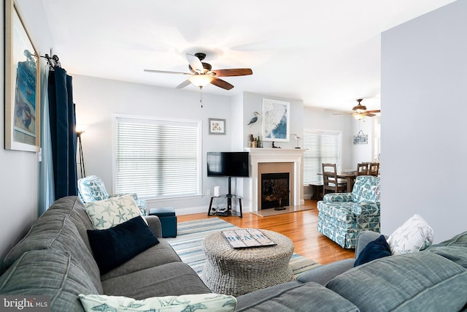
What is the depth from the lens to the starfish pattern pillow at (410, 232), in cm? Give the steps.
Edge pixels: (391, 252), (430, 225)
Real size across the view ≈ 25.6 cm
Size in pixels = √((430 - 391)² + (252 - 225)²) = 47 px
Focal length ≈ 240 px
Distance from the camera = focal length · real size / size in pixels = 240 · 25.6 / 47 = 130.7 cm
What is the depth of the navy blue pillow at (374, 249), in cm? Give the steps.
Edge pixels: (353, 265), (391, 253)
Real size across the view ≈ 22.1 cm
Size in pixels = √((391 - 353)² + (265 - 253)²) = 40 px
Distance from the camera = focal length · real size / size in pixels = 240 · 22.1 / 40 = 132.6 cm
